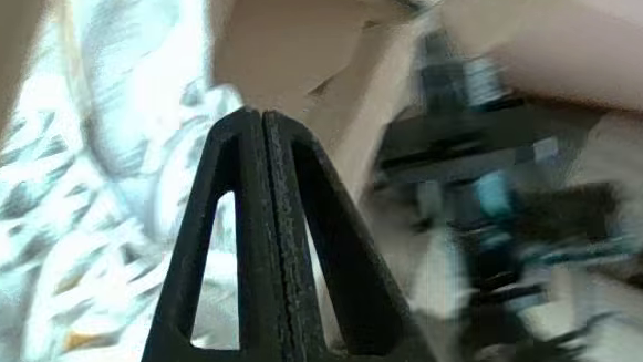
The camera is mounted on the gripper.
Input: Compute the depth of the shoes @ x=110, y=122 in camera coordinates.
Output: about 31 centimetres
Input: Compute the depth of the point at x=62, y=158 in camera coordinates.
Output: about 26 centimetres
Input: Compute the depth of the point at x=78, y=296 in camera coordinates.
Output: about 27 centimetres
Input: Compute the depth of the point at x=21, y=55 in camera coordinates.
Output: about 15 centimetres
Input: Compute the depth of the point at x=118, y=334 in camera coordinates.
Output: about 29 centimetres
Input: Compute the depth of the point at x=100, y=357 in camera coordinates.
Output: about 28 centimetres
